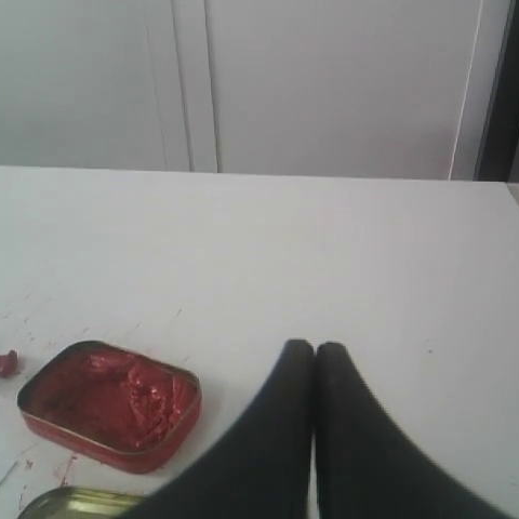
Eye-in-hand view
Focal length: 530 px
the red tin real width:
0.088 m
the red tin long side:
0.132 m
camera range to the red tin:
0.421 m
